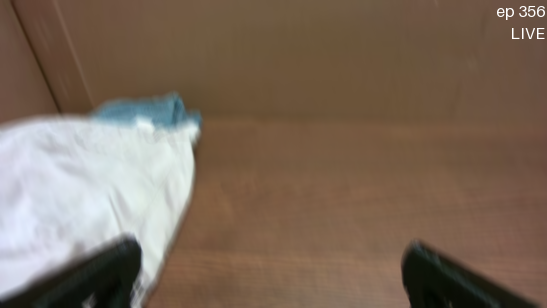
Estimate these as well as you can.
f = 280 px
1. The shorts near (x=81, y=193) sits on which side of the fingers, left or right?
left
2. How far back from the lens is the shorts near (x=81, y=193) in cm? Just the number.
33.6
